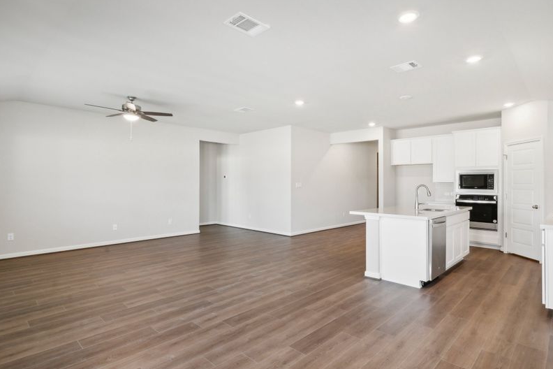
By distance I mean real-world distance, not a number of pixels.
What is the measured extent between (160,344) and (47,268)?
344 centimetres

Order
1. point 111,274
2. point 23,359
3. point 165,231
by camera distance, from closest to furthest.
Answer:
point 23,359, point 111,274, point 165,231

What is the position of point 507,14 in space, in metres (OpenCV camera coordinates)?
(1.86, -1.37, 2.25)

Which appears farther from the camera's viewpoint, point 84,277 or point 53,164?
point 53,164

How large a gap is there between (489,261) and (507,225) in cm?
105

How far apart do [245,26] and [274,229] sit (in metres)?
5.64

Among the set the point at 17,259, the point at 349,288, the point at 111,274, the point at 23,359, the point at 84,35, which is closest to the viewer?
the point at 23,359

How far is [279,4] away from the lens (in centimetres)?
223

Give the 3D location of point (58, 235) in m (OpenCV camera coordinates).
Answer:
(-4.22, 0.99, 5.78)

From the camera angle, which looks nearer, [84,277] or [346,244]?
[84,277]

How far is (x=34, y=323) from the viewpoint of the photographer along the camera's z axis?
9.50 feet

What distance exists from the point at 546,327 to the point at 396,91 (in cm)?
336

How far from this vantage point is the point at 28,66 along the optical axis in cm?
358

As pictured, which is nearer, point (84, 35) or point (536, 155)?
point (84, 35)

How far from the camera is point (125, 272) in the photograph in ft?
14.5

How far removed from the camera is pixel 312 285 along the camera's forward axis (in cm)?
376

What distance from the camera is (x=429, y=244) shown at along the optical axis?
3580 millimetres

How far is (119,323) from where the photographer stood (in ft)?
9.34

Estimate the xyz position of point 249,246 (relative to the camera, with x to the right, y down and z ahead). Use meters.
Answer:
(-0.55, 1.29, 6.12)

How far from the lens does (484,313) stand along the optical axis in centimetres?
292

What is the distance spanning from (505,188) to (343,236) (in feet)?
11.3

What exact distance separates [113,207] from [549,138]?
8.22 m

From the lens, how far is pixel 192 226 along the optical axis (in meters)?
7.69
